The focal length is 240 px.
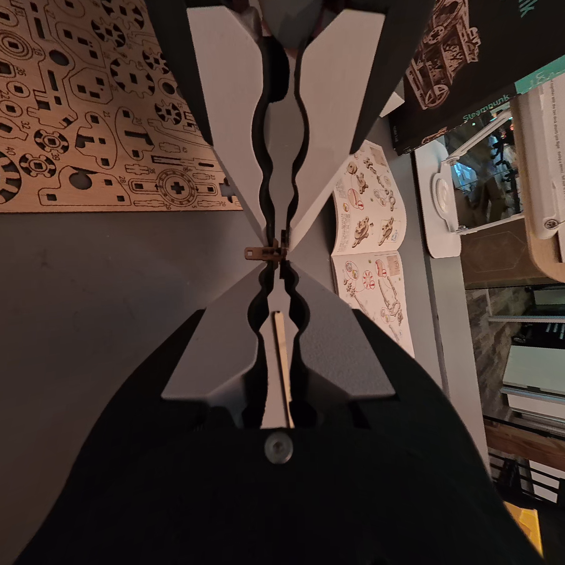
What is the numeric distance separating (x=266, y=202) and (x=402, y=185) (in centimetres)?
31.8

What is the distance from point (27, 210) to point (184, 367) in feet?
0.390

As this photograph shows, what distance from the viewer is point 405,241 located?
353 mm

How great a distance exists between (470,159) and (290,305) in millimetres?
3988

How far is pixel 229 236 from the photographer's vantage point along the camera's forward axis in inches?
7.07

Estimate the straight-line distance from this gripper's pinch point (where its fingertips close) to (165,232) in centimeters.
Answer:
7.6

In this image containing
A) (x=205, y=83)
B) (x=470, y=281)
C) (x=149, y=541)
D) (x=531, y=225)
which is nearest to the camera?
(x=149, y=541)

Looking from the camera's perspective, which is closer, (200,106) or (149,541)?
(149,541)

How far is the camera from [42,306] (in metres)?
0.115

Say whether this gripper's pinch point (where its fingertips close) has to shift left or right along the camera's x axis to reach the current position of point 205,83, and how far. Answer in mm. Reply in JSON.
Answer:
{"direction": "left", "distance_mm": 28}

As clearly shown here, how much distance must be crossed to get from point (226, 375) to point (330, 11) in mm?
126

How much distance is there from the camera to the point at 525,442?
202.6 centimetres

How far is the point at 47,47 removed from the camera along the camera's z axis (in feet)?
0.406

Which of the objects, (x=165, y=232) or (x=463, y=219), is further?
(x=463, y=219)

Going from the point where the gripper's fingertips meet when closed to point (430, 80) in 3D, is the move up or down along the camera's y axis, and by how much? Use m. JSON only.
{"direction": "up", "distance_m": 0.246}

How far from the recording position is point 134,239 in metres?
0.142

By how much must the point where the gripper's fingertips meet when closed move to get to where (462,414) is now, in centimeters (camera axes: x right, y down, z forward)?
(32.7, 25.2, 27.5)

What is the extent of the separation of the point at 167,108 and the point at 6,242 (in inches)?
4.74

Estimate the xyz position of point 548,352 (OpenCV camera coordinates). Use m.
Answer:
(3.819, 1.001, 3.409)

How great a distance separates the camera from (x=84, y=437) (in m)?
0.120

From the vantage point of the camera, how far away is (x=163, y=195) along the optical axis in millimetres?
152

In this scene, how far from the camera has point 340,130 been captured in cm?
9.5

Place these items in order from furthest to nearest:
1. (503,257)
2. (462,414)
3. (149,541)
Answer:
1. (503,257)
2. (462,414)
3. (149,541)

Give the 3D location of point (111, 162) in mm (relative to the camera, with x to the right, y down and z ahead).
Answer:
(-99, -69, 137)

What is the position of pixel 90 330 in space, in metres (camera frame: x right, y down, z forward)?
(-0.102, 0.025, 0.126)

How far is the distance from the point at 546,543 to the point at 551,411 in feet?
11.987

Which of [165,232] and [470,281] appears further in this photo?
[470,281]
